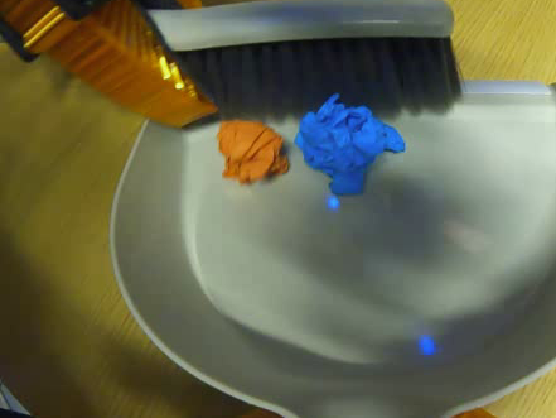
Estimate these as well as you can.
> How far is the spot at pixel (64, 359) from me, looking through this camera? Measure in cm. A rough figure will do. Answer in JSON.
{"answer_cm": 17}
> What's the depth to the spot at pixel (192, 32)? Measure in cm. A rough figure will do. Answer in JSON.
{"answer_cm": 14}
> does the spot at pixel (453, 150) sit further than 7.8 centimetres away from the lens
Answer in JSON.
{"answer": true}
> Camera distance of the spot at pixel (153, 249)? Measure in cm. A rough figure will do. Answer in JSON.
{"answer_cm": 16}
